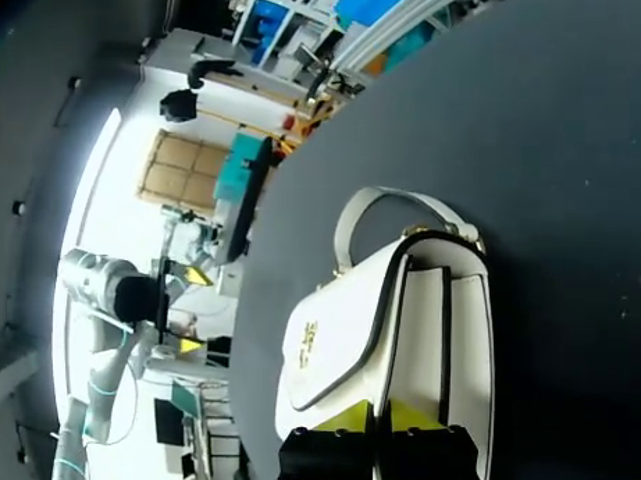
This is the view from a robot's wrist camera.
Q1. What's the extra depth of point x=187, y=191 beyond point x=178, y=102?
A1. ~48 cm

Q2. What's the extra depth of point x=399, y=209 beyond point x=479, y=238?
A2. ~9 cm

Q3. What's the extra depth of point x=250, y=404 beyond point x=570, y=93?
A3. ~39 cm

